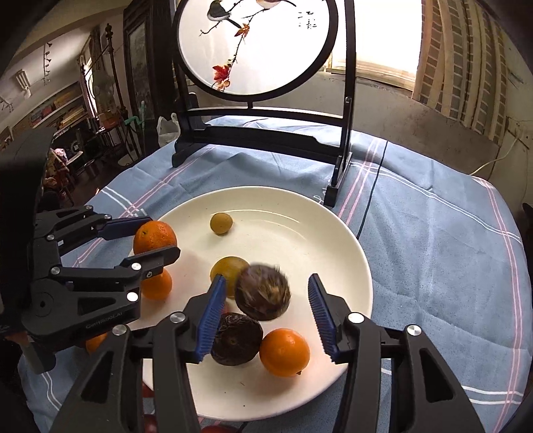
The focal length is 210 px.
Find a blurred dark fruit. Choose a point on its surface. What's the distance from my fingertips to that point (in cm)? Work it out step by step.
Where the fingertips would meet: at (269, 283), depth ≈ 12.9 cm
Blurred dark fruit: at (263, 292), depth ≈ 13.6 cm
Forward = object depth - fingertip depth = 13.6 - 12.9 = 0.7 cm
Right of the fingertips ≈ -0.4 cm
Down from the fingertips ≈ 0.9 cm
Distance = sqrt(forward^2 + right^2 + down^2) = sqrt(0.7^2 + (-0.4)^2 + 0.9^2) = 1.2 cm
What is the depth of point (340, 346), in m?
0.064
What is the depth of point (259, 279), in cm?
14.0
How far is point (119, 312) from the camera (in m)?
0.083
